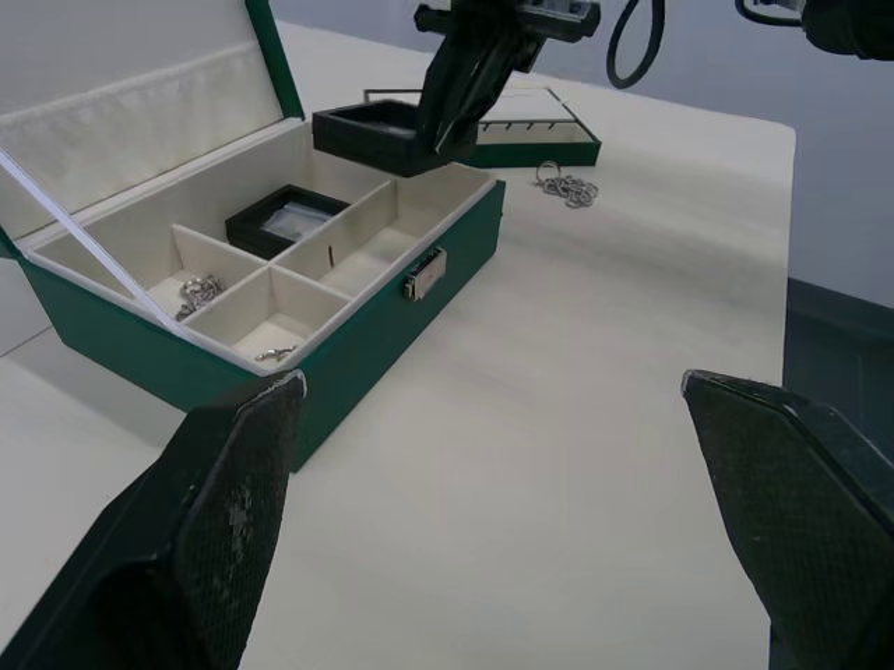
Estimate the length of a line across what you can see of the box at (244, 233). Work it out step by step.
True span ≈ 23.5 cm
Edges: (42, 77), (399, 353)
Span in the image = √((399 − 42)² + (353 − 77)²) = 451 px
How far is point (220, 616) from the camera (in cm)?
6.4
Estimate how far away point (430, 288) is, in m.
0.318
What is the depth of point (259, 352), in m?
0.303
